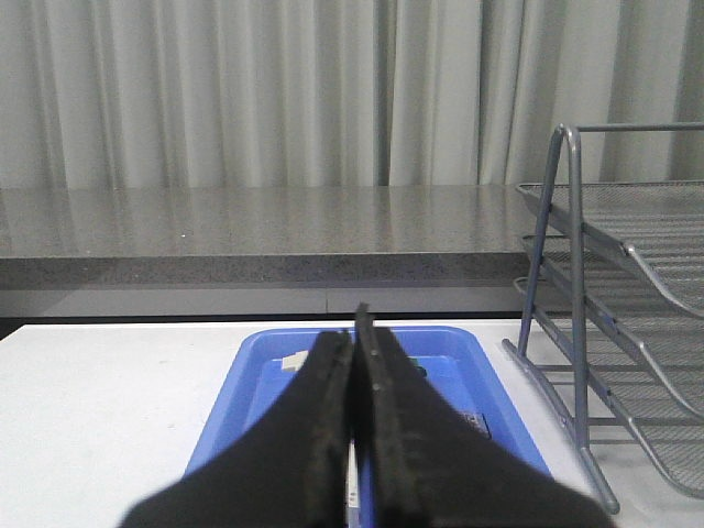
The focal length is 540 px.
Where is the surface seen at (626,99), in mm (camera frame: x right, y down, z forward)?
(672, -344, 1337)

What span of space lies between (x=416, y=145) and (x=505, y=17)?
0.350 m

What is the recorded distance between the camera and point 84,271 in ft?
2.401

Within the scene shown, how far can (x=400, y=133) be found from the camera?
52.41 inches

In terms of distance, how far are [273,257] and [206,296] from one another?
0.359 ft

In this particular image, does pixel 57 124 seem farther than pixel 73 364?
Yes

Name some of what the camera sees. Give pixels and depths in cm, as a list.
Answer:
- blue tray (248, 380): 55.0 cm
- rack (616, 319): 39.2 cm

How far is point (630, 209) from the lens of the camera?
0.636 meters

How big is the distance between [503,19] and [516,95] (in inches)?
6.87

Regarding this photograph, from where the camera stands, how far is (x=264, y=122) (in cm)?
130.4

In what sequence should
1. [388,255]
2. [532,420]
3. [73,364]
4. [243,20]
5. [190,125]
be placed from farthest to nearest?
[190,125] → [243,20] → [388,255] → [73,364] → [532,420]

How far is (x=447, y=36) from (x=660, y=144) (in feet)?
1.948

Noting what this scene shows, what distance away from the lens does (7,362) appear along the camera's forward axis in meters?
0.638

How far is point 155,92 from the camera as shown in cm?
129.4

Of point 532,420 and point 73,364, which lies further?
point 73,364

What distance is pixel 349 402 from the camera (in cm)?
10.2

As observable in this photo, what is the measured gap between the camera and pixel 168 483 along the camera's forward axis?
16.97 inches

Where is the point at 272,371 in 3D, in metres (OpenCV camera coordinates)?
(-0.089, 0.145, 0.594)
